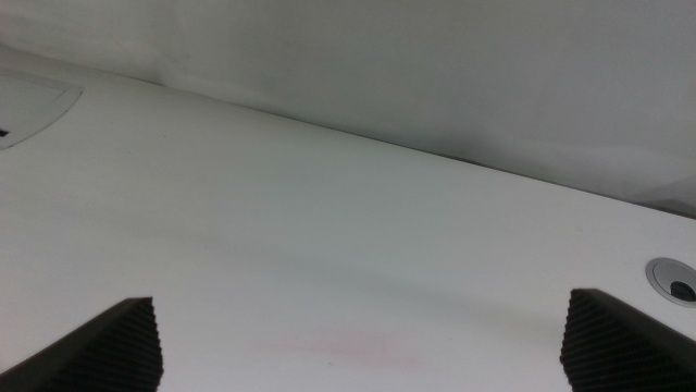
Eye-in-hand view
Centering the tool tip on the round grey grommet at (670, 273) calls for a sideways translation of 28.7cm right.
Along the gripper's pointing direction, the round grey grommet at (670, 273) lies ahead of the fingertips by 30.1cm.
